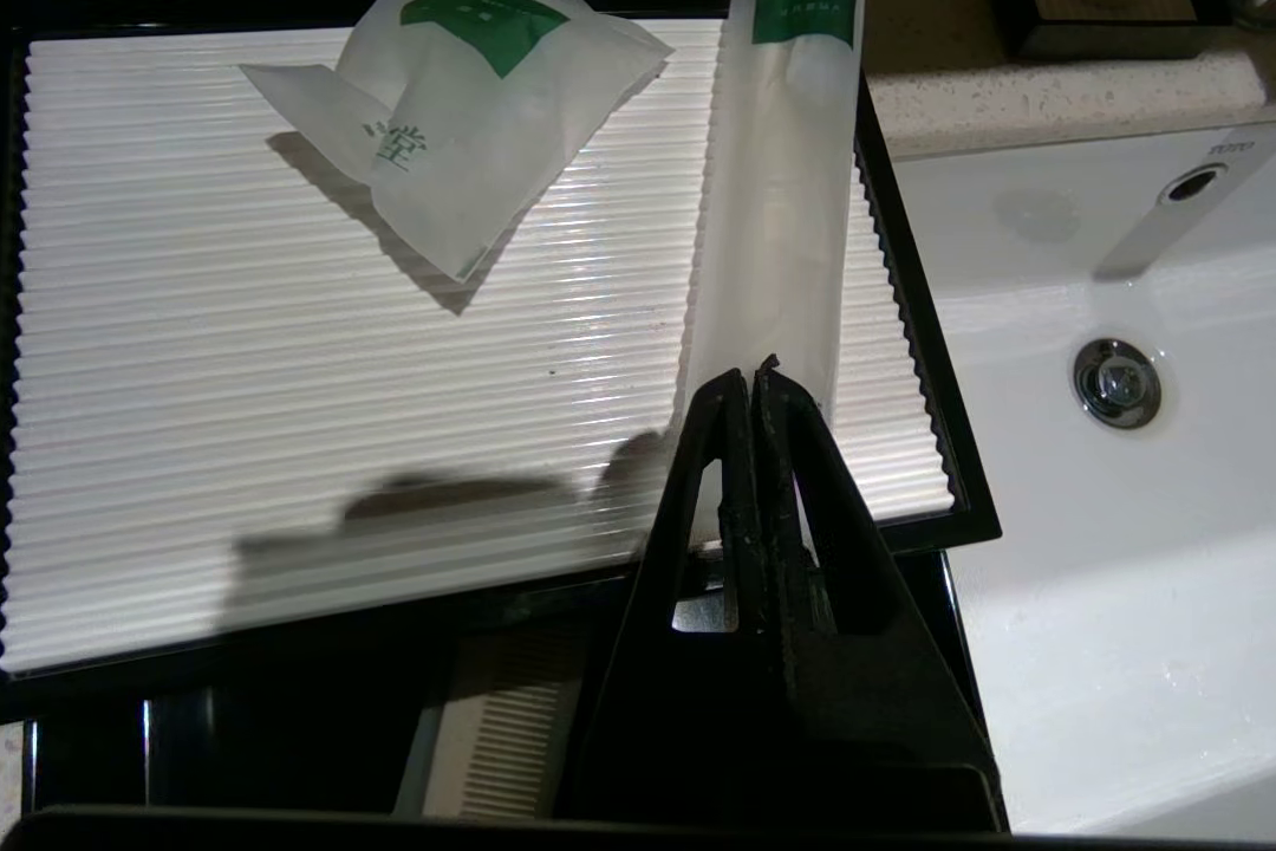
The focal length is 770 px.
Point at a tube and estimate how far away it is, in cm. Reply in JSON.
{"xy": [774, 238], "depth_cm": 16.9}
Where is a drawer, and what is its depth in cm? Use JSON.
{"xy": [225, 732], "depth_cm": 19.4}
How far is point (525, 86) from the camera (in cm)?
17.1
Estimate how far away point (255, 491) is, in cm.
16.1
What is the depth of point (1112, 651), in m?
0.390
